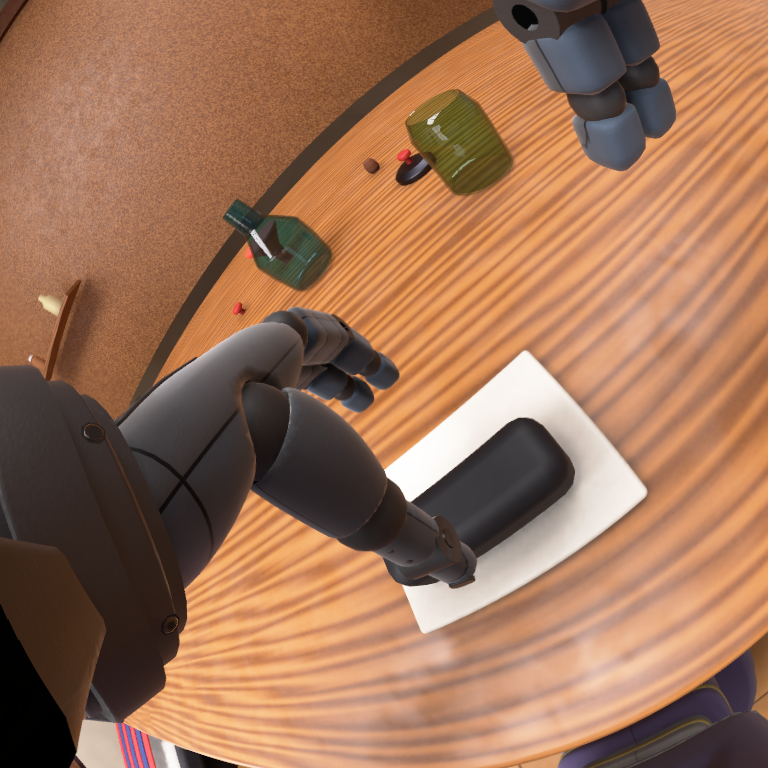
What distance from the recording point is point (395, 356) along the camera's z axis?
34.9cm

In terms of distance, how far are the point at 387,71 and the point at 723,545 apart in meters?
1.77

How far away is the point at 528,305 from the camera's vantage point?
26.7cm

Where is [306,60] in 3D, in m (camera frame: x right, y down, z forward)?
(-0.322, -1.345, 0.957)

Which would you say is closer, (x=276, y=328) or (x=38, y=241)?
(x=276, y=328)

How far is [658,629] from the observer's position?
114 millimetres

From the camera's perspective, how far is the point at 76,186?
906mm

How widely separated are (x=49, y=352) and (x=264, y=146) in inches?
56.42

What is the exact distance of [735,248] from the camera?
0.15 metres

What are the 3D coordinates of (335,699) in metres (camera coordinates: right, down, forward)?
(-0.044, 0.285, 0.216)

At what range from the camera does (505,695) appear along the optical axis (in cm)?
14.8

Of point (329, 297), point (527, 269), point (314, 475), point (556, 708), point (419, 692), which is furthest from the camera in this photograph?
point (329, 297)

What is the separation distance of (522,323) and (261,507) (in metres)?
0.36

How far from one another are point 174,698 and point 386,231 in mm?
922

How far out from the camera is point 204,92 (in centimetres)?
90.9

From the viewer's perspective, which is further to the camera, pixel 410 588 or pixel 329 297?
pixel 329 297

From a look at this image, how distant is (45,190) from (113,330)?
2.764ft

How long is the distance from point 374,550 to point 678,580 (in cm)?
18.3

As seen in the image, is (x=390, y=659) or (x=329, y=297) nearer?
(x=390, y=659)

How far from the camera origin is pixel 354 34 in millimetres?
919

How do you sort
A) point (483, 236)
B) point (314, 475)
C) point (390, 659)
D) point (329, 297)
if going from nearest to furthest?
point (314, 475) < point (390, 659) < point (483, 236) < point (329, 297)

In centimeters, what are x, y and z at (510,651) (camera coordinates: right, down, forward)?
(8.1, 17.2, 16.4)

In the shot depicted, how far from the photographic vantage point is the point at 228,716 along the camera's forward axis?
0.28 metres
